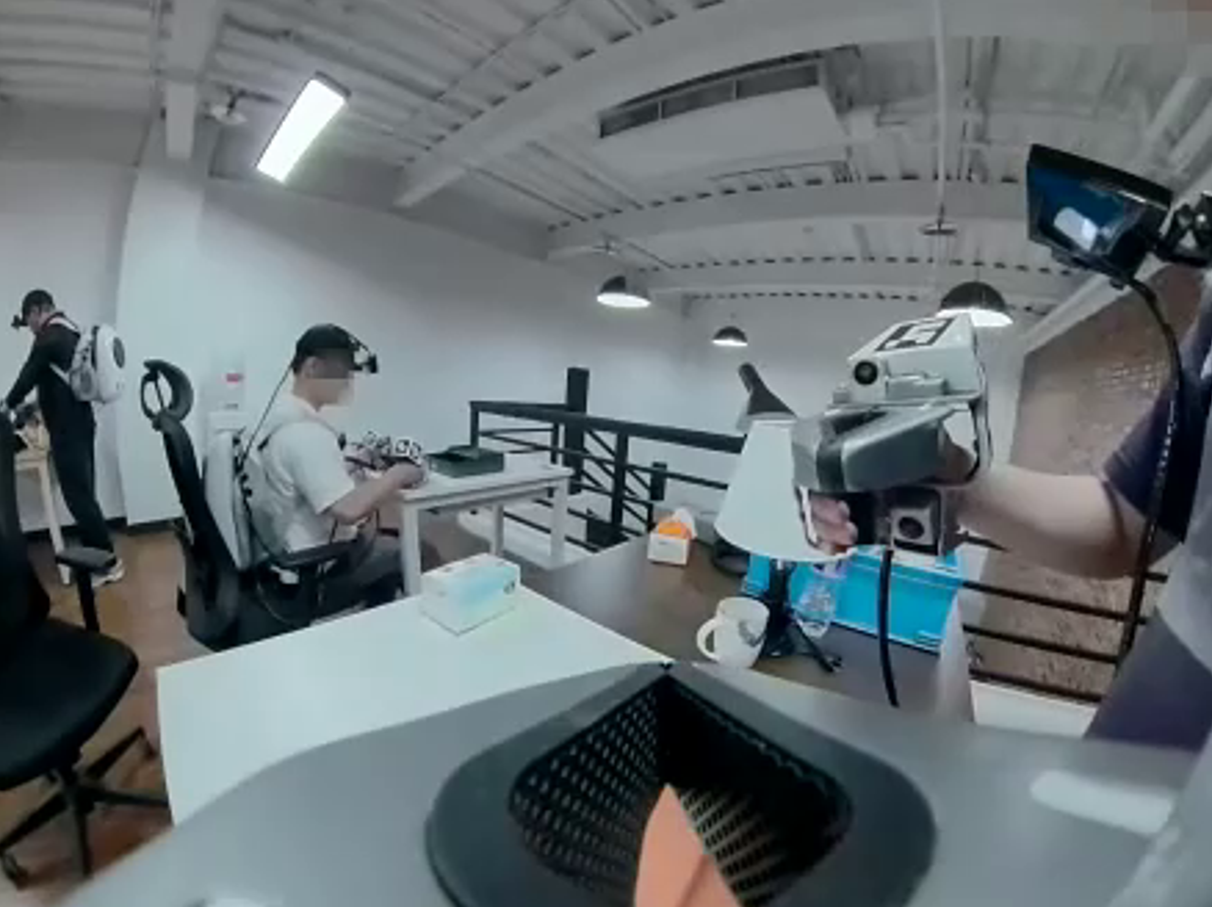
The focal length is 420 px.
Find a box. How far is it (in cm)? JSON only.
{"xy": [466, 593], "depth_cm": 58.8}
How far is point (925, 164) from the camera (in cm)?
206.8
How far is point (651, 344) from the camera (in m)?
5.189
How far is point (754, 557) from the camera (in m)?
0.792
